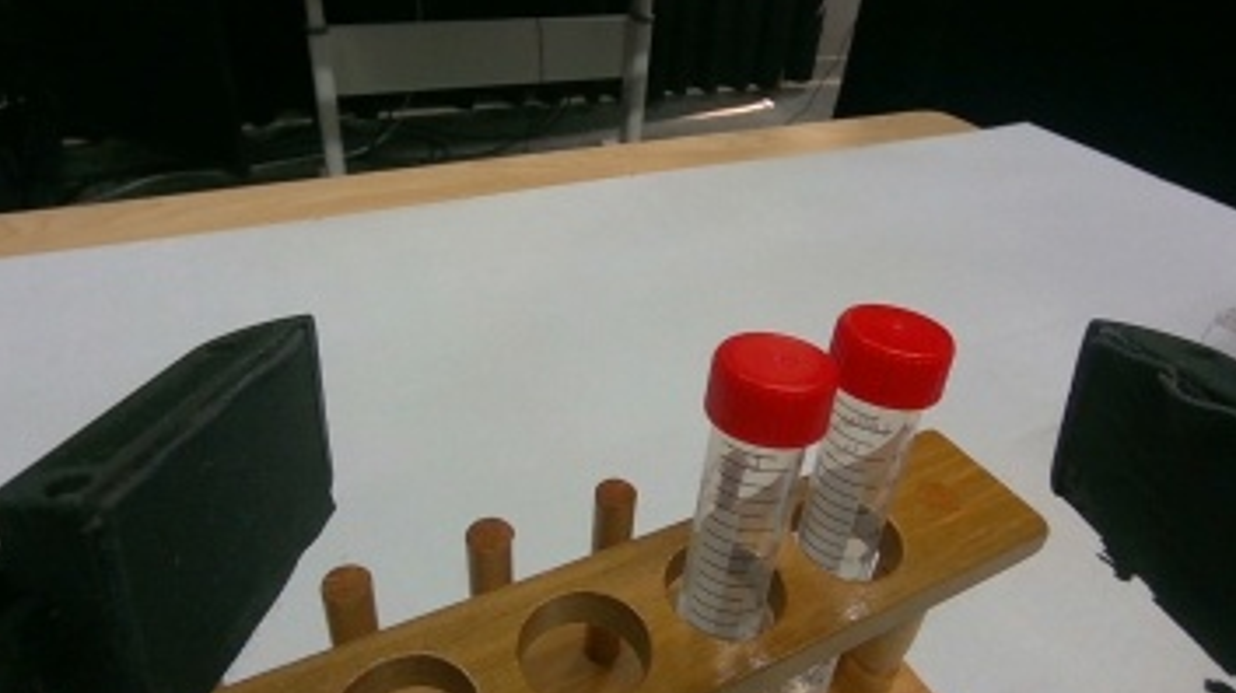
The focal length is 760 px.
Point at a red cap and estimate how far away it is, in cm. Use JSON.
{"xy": [772, 379], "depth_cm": 11.9}
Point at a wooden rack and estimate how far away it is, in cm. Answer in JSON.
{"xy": [481, 670], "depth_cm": 12.5}
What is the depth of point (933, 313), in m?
0.396
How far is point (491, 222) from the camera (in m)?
0.437
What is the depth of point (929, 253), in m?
0.453
